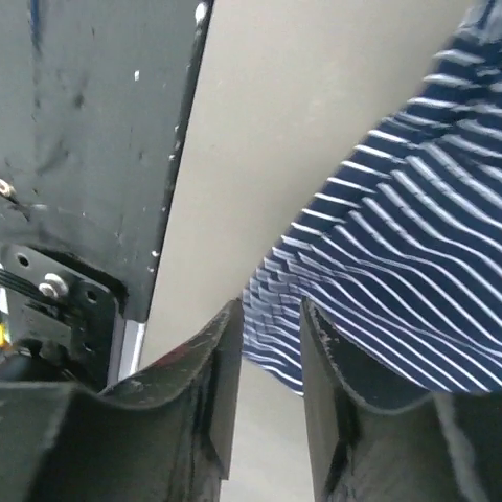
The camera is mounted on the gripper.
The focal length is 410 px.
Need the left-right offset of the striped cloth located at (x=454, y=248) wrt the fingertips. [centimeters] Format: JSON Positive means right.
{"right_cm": 6.1}

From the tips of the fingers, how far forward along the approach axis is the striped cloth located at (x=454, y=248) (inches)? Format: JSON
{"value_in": 0.3}

